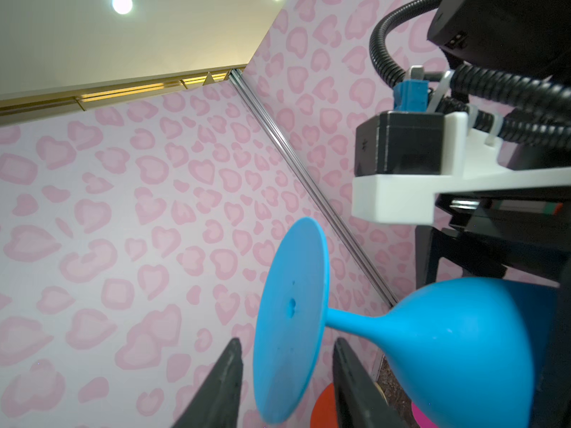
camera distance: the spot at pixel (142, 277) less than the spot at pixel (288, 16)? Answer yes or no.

Yes

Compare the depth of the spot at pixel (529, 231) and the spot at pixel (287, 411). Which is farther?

The spot at pixel (529, 231)

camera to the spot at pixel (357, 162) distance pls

11.8 centimetres

